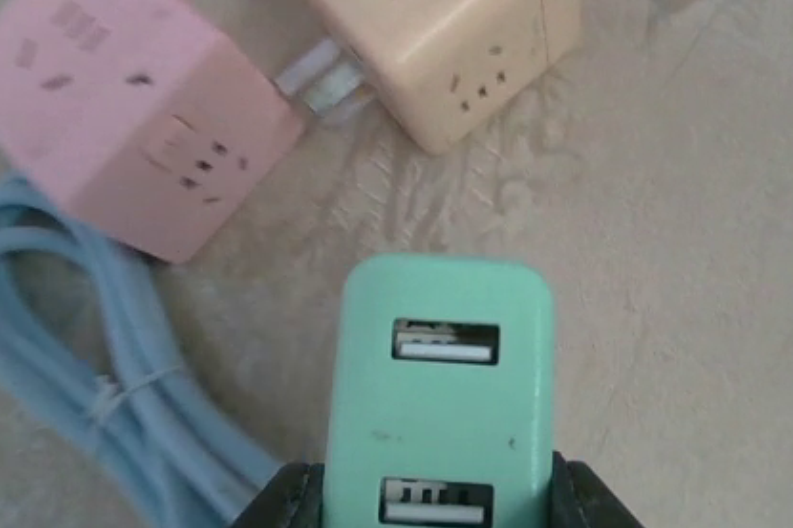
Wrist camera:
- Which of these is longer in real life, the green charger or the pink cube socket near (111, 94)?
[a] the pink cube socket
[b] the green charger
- a
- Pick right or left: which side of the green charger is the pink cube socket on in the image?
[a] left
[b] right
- a
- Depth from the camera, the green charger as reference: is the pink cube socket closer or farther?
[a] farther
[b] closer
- a
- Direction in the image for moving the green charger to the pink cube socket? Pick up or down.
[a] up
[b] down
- a
